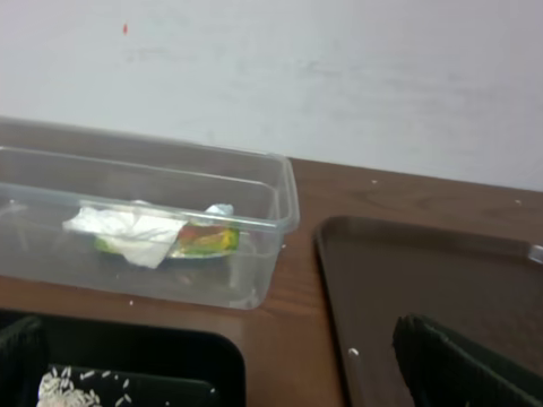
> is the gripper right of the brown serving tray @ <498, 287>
no
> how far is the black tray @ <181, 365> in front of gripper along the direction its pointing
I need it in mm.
108mm
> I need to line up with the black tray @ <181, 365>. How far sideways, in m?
left: 0.029m
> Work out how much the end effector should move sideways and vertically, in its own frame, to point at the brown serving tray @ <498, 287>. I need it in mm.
right: 286mm, then down: 173mm
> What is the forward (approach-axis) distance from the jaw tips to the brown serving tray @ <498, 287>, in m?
0.232m
